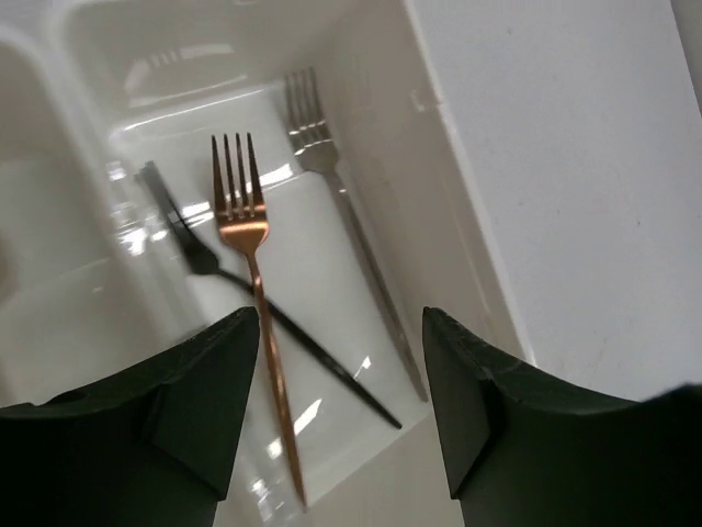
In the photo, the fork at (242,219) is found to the left of the gripper.
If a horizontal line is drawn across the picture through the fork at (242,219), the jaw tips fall below it.
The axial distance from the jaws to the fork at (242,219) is 3.3in.
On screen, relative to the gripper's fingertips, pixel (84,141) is higher.
